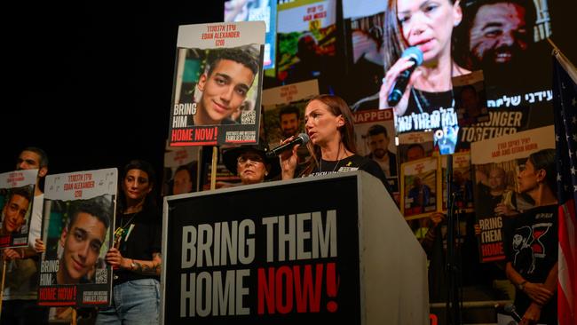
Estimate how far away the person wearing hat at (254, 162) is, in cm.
345.1
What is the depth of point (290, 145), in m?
2.475
